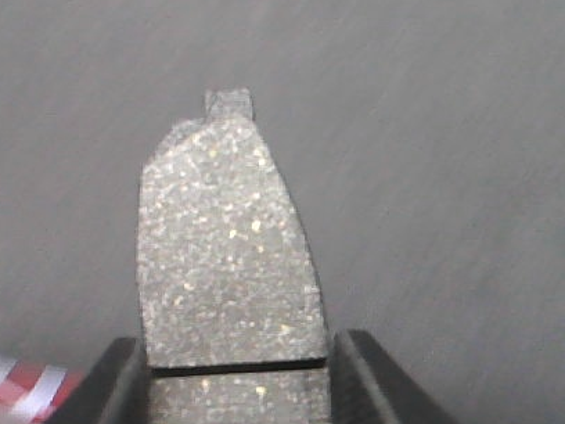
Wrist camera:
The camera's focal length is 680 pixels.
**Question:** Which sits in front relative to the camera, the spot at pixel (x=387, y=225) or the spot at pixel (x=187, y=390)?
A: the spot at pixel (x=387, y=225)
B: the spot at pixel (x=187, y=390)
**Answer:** B: the spot at pixel (x=187, y=390)

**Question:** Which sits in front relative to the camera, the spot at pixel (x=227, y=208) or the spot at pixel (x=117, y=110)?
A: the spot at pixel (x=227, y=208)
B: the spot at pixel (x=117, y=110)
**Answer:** A: the spot at pixel (x=227, y=208)

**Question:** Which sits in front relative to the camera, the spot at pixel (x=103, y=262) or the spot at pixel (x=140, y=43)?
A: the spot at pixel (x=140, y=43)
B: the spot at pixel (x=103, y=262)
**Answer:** B: the spot at pixel (x=103, y=262)

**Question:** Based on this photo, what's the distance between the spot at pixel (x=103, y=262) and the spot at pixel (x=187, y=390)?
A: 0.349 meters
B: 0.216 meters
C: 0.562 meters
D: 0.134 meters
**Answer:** B: 0.216 meters

